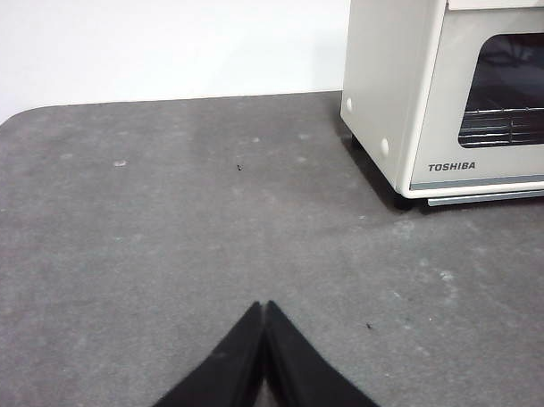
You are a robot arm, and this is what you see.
Q: Does the end effector need a leftward or rightward shift to align with the cream TOSHIBA oven?
A: right
Q: how far forward must the claw go to be level with the cream TOSHIBA oven
Report lengths in millimeters. Number only.
A: 219
